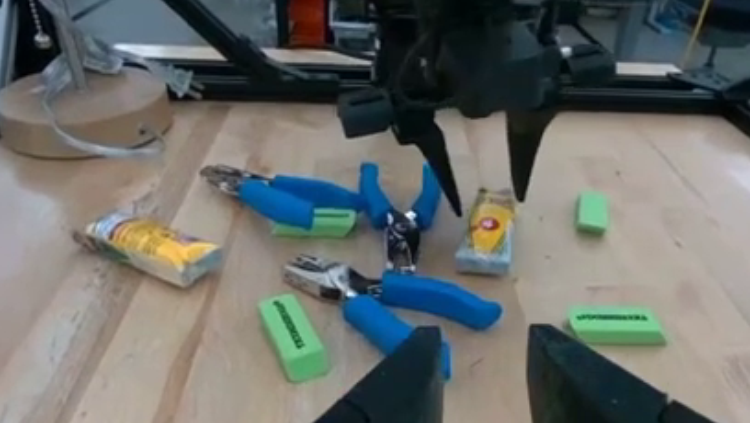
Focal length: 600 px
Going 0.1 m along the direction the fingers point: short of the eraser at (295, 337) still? yes
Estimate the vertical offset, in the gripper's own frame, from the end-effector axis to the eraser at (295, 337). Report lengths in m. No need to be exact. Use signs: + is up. -0.10
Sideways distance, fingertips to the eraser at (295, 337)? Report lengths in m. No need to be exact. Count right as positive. -0.08
